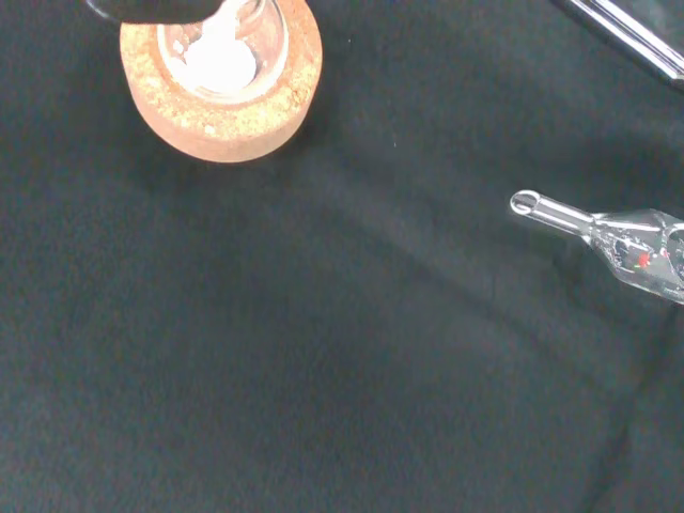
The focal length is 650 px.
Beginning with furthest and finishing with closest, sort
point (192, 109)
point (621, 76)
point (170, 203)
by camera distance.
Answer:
1. point (621, 76)
2. point (170, 203)
3. point (192, 109)

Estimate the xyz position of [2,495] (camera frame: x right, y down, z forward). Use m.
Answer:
(-0.125, 0.087, 0.240)

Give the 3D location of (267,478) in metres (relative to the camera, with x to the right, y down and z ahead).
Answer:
(-0.031, 0.088, 0.261)

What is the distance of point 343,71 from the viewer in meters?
0.300

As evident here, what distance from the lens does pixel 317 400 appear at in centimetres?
27.1

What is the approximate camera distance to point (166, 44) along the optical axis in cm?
25.1

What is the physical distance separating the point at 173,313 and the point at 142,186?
5.5cm

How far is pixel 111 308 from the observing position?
0.853ft

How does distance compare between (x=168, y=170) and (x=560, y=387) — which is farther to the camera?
(x=560, y=387)

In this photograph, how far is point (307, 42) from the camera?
0.875 ft

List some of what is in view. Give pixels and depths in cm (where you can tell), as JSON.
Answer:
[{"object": "cork ring", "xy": [221, 98]}, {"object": "little white powder", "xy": [220, 59], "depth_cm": 25.4}]

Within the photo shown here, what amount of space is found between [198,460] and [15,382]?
0.245ft

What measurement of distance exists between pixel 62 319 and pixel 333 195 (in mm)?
121

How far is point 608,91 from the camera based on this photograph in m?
0.331

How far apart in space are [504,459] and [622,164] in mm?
155

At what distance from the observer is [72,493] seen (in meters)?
0.245

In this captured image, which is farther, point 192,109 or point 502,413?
point 502,413

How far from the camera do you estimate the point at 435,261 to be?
294mm
